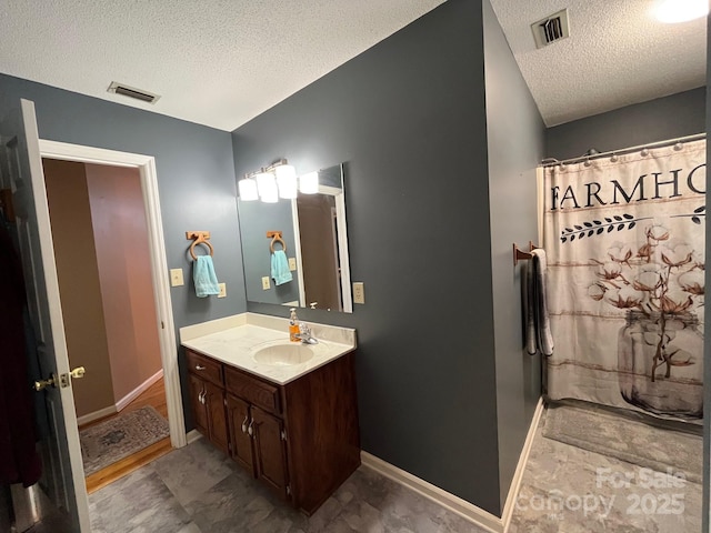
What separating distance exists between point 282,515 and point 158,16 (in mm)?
2410

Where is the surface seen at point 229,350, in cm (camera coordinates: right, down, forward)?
(-81, 54, 187)

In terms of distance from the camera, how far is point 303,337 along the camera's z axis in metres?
1.87

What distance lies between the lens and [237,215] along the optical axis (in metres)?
2.45

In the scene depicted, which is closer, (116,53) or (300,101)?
(116,53)

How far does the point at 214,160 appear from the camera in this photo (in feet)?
7.59

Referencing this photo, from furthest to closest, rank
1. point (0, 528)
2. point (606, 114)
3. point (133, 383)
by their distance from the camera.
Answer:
point (133, 383)
point (606, 114)
point (0, 528)

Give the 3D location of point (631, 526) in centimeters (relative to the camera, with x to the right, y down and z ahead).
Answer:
(130, 122, 136)

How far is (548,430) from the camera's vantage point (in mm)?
2098

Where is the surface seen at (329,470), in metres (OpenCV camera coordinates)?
(-0.14, 1.12, 1.60)

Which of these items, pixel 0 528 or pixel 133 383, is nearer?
pixel 0 528

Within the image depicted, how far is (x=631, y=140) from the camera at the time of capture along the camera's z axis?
7.61 feet

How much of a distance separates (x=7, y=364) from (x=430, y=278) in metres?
1.83

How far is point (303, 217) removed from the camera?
192 centimetres

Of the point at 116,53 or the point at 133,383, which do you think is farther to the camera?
the point at 133,383

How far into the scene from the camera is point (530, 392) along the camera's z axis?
202cm

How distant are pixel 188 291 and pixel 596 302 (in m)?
3.10

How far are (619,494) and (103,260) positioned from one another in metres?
4.11

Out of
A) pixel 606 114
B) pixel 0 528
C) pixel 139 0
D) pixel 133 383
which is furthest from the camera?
pixel 133 383

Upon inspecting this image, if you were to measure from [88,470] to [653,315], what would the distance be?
4003mm

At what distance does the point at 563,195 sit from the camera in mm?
2285

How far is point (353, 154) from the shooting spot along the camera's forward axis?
163 cm

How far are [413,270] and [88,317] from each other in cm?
292
